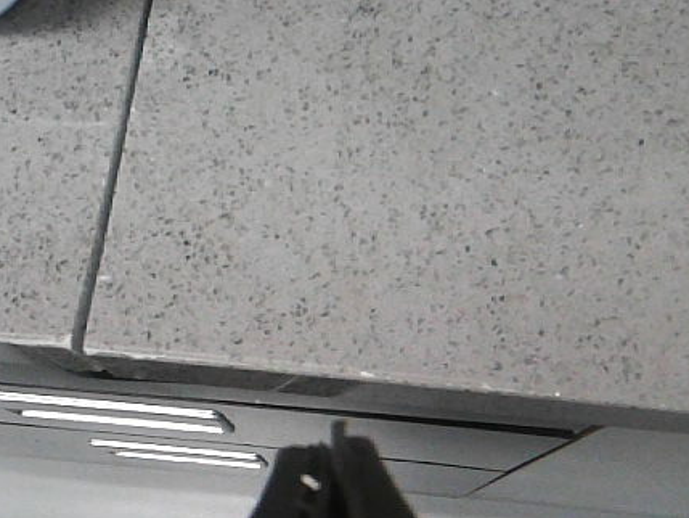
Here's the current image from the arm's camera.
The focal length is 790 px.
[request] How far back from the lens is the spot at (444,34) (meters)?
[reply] Roughly 0.305 m.
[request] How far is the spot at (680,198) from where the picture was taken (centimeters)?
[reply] 28.0 cm.
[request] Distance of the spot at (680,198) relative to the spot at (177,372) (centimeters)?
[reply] About 18.6 cm.
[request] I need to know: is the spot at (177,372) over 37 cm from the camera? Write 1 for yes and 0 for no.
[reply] 0
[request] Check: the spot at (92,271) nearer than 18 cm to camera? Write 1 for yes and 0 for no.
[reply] 0
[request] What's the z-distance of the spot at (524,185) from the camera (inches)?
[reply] About 11.1 in from the camera.
